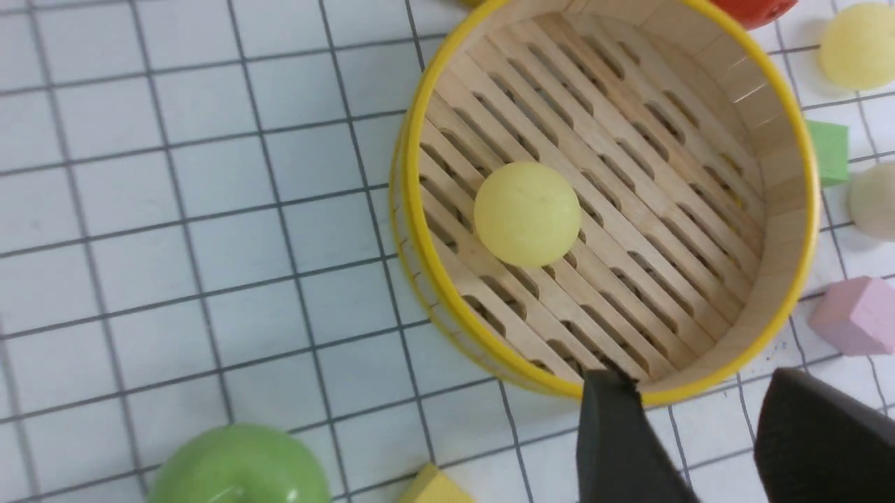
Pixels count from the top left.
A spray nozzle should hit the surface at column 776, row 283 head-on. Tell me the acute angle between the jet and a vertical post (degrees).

around 89°

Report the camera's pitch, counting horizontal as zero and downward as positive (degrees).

around 76°

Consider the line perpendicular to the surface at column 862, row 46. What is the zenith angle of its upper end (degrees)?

around 10°

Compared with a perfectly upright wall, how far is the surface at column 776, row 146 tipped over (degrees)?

around 3°

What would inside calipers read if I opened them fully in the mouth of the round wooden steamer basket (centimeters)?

around 21 centimetres

